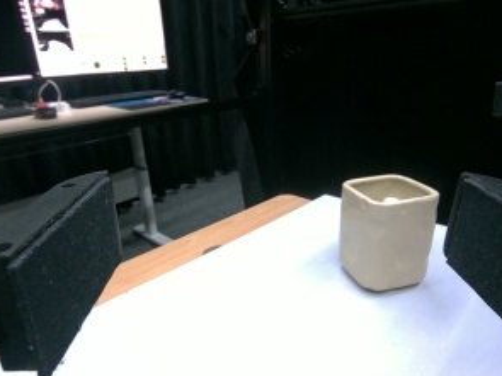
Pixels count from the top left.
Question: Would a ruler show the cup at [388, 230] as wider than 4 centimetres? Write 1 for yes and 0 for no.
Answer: 1

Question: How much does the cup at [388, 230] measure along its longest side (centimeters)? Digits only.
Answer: 13.8

